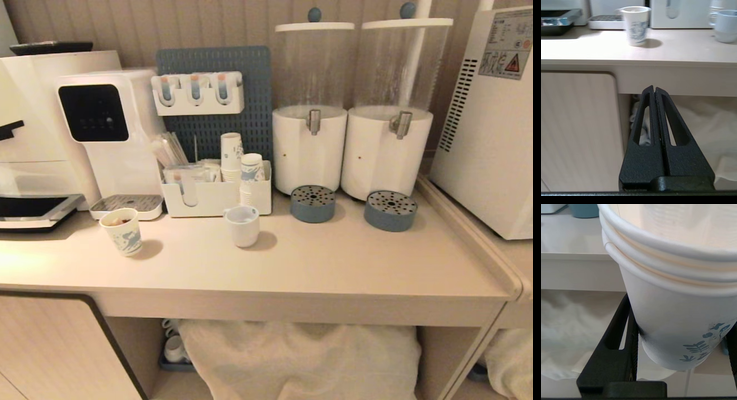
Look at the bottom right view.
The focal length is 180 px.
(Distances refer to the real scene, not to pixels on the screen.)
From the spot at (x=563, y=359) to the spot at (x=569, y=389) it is 23.7 centimetres.
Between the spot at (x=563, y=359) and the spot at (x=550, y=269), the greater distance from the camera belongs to the spot at (x=563, y=359).
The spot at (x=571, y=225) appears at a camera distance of 54.8 centimetres.
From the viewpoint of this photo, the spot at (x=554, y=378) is 81.3 centimetres away.
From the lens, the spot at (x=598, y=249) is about 41.6 centimetres away.
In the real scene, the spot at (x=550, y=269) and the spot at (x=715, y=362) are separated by 64.0 centimetres, point to point.
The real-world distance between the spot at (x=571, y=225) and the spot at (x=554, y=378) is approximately 60.9 centimetres.
